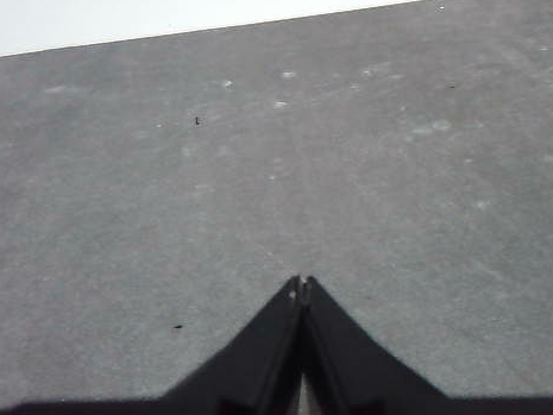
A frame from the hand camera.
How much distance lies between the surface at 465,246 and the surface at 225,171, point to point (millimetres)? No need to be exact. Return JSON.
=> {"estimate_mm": 186}
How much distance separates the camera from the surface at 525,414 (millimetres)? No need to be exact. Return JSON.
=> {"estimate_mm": 55}
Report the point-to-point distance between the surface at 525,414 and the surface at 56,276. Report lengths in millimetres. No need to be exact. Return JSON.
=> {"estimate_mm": 320}
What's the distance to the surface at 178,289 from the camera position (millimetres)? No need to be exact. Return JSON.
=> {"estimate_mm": 309}
